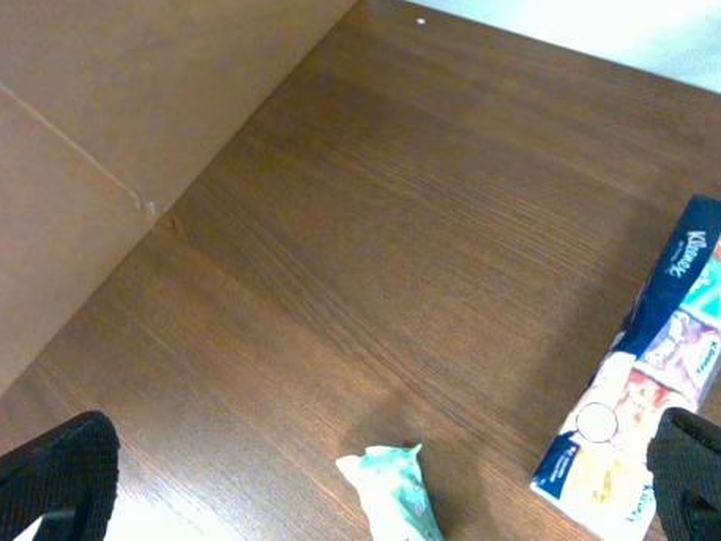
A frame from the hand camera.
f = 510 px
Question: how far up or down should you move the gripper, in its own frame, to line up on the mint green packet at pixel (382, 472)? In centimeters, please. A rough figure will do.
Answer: 24 centimeters down.

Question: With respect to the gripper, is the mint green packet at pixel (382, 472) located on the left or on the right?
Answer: Left.

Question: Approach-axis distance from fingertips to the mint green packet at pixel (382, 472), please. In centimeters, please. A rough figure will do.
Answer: 20 centimeters.

